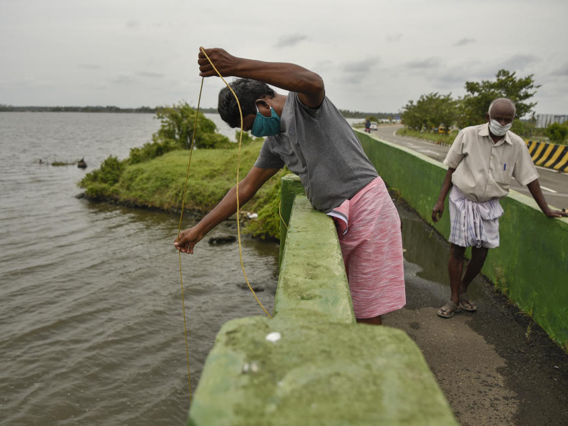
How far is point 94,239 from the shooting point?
47.1 feet

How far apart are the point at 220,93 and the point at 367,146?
11518 mm

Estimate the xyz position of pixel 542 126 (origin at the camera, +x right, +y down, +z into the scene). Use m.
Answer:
(31.16, -10.46, 50.45)

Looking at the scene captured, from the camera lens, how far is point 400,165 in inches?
354

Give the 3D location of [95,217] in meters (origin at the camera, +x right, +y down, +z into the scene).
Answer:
(-7.86, 0.17, 17.38)

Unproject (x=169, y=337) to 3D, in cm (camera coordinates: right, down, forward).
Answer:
(-214, 232, 778)

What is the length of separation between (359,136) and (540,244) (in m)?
11.0

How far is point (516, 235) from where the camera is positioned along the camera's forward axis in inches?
158

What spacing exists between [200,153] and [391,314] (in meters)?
19.3

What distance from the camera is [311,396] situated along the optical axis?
0.69 meters

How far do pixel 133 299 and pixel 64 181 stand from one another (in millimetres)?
20350

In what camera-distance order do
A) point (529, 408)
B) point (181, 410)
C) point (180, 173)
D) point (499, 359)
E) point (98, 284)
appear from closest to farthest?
point (529, 408) → point (499, 359) → point (181, 410) → point (98, 284) → point (180, 173)

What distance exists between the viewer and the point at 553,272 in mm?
3418

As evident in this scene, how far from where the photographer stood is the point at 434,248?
6019 mm

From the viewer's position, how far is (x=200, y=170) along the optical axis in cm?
1836

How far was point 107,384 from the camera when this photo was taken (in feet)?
21.5

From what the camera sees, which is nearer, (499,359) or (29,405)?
(499,359)

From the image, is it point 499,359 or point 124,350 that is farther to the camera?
point 124,350

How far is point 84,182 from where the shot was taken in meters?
22.5

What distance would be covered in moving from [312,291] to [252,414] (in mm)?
725

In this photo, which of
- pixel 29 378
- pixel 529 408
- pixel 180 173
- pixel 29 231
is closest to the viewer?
pixel 529 408

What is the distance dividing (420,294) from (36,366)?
6.59m

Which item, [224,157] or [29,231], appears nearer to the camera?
[29,231]
